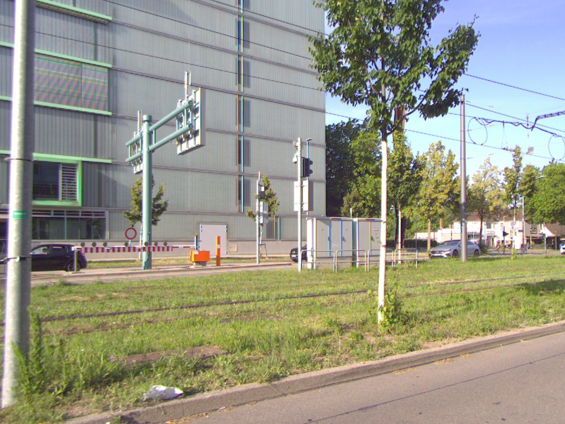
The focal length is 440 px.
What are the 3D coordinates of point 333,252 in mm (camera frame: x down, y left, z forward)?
(1662, -2163, 18702)

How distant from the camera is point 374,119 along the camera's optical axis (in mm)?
6436

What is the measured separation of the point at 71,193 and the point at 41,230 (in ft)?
10.7

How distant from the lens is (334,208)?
50069 millimetres

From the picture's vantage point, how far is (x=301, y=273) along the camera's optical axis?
16.2m

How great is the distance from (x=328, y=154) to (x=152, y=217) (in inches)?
976

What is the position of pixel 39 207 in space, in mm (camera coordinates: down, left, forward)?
(-278, 17511, 32148)

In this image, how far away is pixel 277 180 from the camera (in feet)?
144

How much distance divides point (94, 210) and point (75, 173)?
9.81 feet

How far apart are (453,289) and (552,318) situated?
4.66 metres

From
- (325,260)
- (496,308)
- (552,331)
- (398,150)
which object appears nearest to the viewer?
(552,331)

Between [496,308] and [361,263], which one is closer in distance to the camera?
[496,308]

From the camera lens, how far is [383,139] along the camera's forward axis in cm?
667

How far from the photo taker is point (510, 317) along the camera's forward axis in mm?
7433

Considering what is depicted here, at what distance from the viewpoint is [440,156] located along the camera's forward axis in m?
46.3

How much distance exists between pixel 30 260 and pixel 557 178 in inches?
3155

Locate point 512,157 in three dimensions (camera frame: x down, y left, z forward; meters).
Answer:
(-3.31, -14.47, 28.03)

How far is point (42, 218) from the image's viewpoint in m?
32.3

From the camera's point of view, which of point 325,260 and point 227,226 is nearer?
point 325,260

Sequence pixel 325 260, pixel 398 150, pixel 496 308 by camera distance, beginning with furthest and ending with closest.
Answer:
pixel 398 150 > pixel 325 260 > pixel 496 308

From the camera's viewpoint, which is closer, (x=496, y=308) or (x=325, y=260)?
(x=496, y=308)

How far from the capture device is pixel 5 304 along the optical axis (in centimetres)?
882

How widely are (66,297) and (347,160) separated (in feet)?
153
